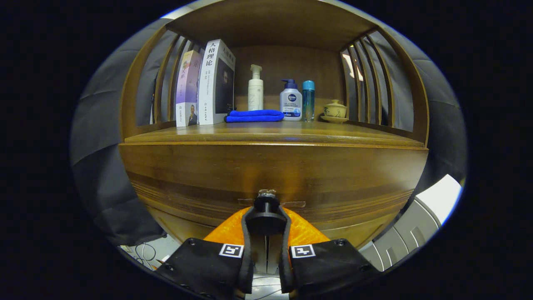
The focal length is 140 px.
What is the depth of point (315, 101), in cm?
47.1
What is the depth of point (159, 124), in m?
0.232
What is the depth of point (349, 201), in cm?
13.2
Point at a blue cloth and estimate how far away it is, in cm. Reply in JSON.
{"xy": [265, 115], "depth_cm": 34.4}
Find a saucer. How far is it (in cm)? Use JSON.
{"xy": [332, 119], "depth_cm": 38.9}
